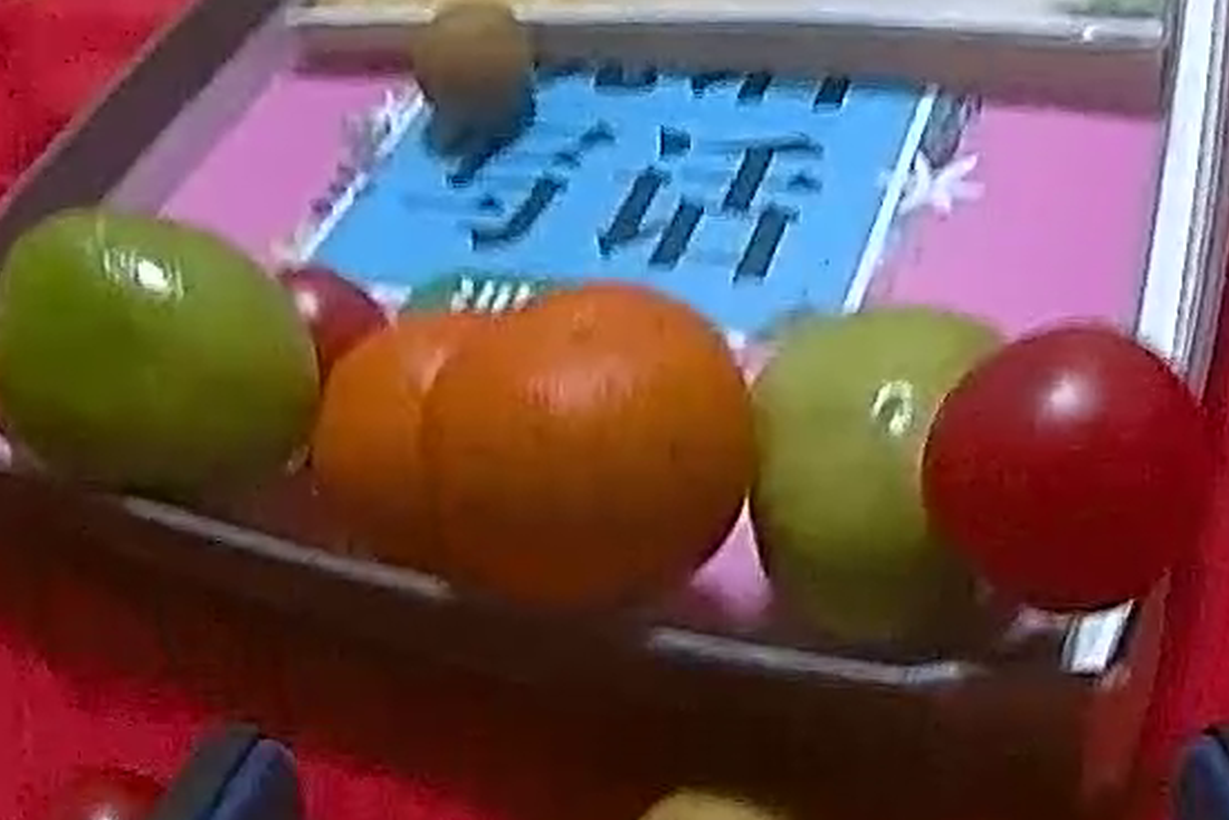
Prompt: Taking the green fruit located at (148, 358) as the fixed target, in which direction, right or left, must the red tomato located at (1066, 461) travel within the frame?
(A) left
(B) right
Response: A

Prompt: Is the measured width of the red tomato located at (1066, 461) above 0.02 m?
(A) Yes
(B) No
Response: A

